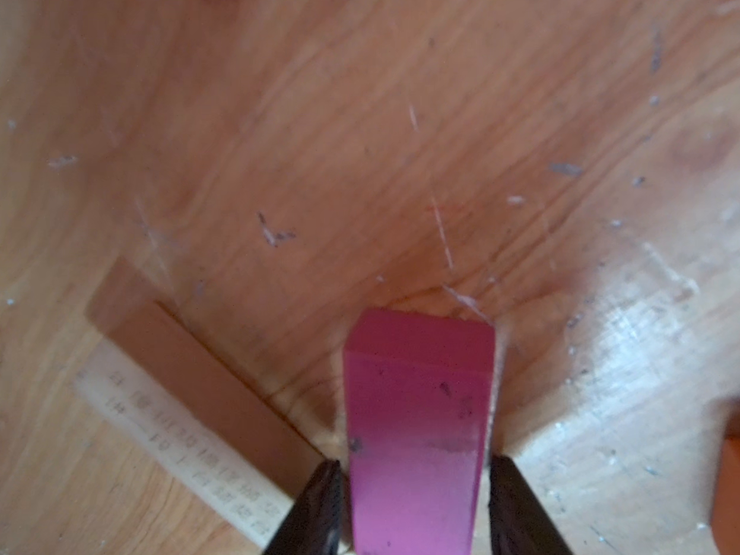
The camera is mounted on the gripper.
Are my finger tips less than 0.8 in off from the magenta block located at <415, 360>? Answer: No.
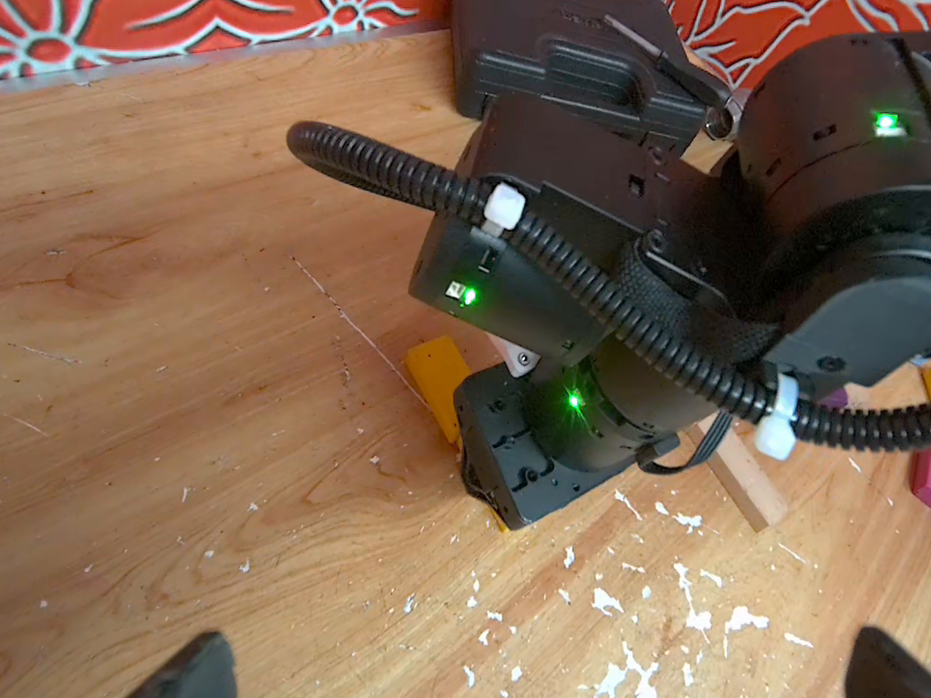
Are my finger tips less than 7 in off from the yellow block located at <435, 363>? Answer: No.
